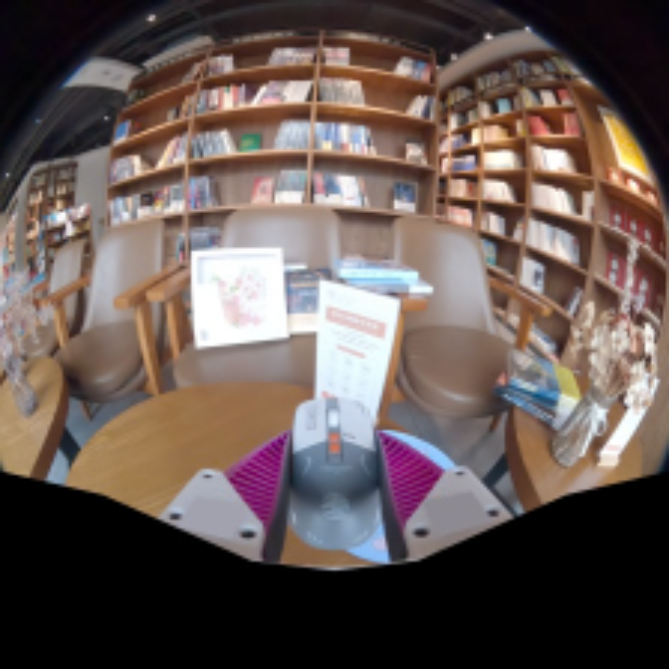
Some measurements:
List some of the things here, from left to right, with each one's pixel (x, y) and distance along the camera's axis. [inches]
- white framed picture: [237, 297], 29.1 in
- book: [249, 141], 56.4 in
- book: [264, 186], 64.8 in
- brown leather chair: [303, 234], 34.5 in
- book: [303, 288], 33.2 in
- white menu sign: [356, 327], 12.4 in
- book: [356, 267], 26.2 in
- book: [377, 285], 25.1 in
- book: [404, 192], 65.2 in
- book: [413, 147], 57.1 in
- brown leather chair: [452, 356], 30.4 in
- book: [488, 246], 96.2 in
- book: [545, 380], 16.6 in

